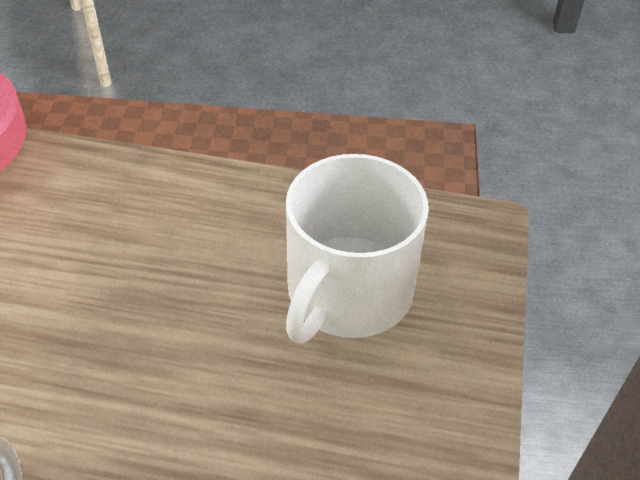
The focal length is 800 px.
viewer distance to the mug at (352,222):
0.550 metres
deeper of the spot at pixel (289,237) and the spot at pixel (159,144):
the spot at pixel (159,144)
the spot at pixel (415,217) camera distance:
0.503 metres
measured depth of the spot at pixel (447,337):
0.512 metres
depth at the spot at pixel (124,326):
0.514 metres
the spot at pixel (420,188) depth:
0.487 metres
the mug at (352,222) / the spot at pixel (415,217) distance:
0.061 metres
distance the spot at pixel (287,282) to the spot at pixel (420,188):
0.116 metres
